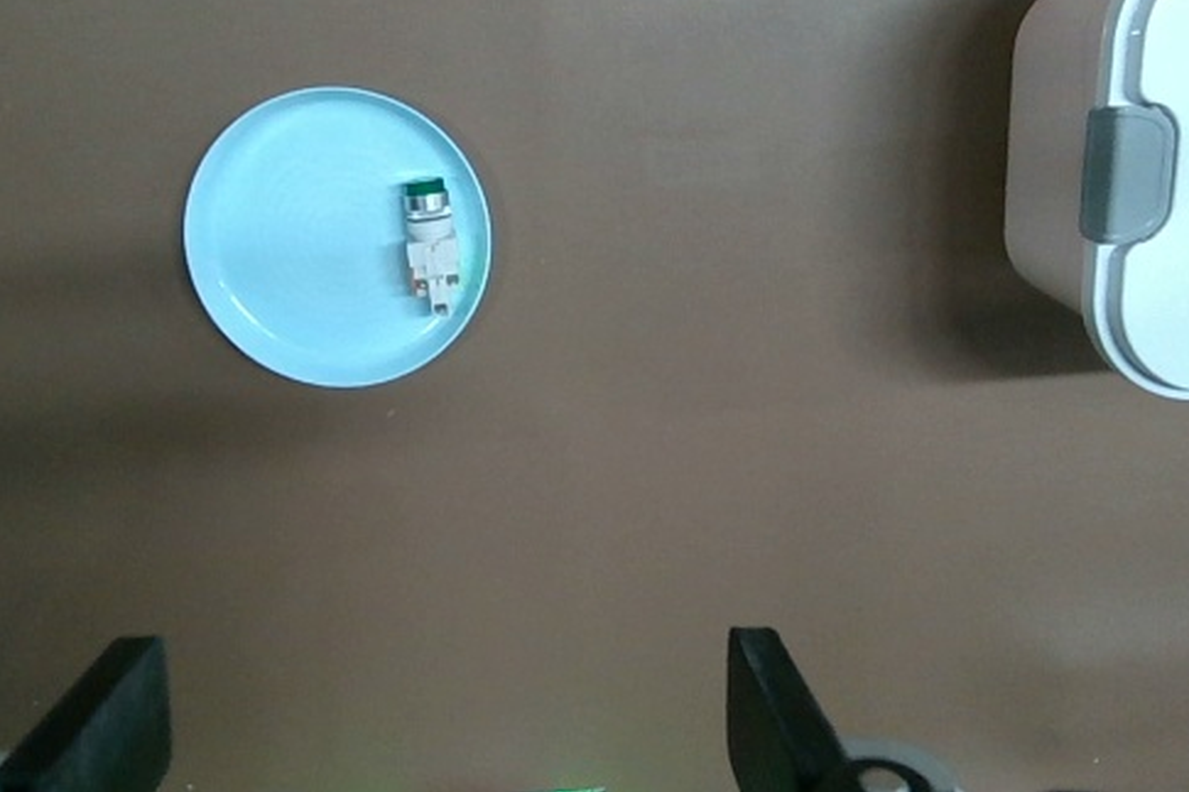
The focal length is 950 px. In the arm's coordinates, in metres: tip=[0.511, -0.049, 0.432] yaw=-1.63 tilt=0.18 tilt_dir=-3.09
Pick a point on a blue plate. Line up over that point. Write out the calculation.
Blue plate: pixel (295, 236)
Going straight down, the gripper lands at: (481, 215)
Error right in the image: about -0.115 m
Error up in the image: about -0.012 m
Image right, in the arm's axes = (cos(yaw), sin(yaw)) = (cos(-1.63), sin(-1.63)) = (-0.059, -0.998)
Image up, in the arm's axes = (-sin(yaw), cos(yaw)) = (0.998, -0.059)
Move = error right * image right + error up * image up = -0.115 * (-0.059, -0.998) + (-0.012) * (0.998, -0.059) = (-0.005, 0.115) m
Target = tip + move = (0.511, -0.049) + (-0.005, 0.115) = (0.506, 0.066) m
Distance to move = sqrt((-0.005)^2 + 0.115^2) = 0.115 m
Lined up before the move (within 0.02 m)? 0.115 >= 0.02, so no
